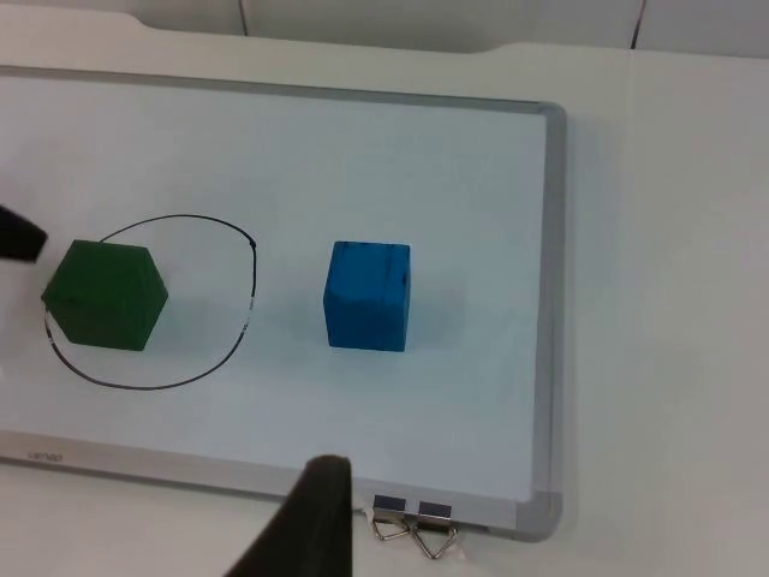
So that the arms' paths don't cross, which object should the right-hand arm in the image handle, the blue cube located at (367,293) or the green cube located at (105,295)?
the blue cube
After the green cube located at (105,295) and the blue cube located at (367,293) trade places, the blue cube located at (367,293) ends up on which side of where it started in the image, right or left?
left
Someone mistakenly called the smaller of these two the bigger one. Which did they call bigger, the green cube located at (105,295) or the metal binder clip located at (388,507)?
the metal binder clip
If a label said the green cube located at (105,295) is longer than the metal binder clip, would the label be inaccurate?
no
